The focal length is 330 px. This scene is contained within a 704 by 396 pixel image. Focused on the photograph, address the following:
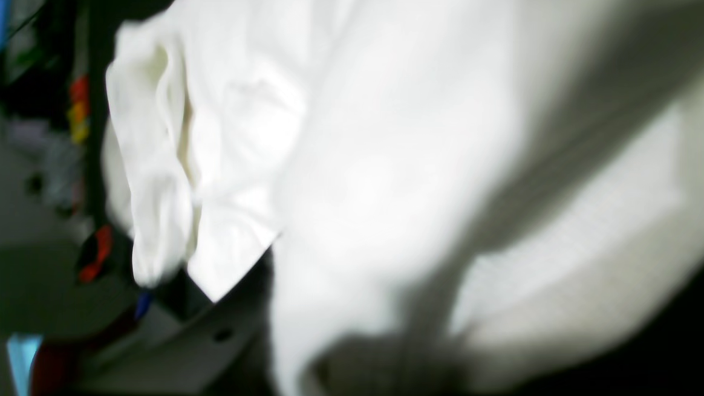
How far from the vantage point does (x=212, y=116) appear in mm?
215

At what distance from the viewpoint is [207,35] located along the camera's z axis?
0.724ft

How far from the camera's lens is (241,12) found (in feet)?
0.652

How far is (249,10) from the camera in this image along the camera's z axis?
0.634 feet

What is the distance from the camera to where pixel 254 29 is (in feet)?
0.623
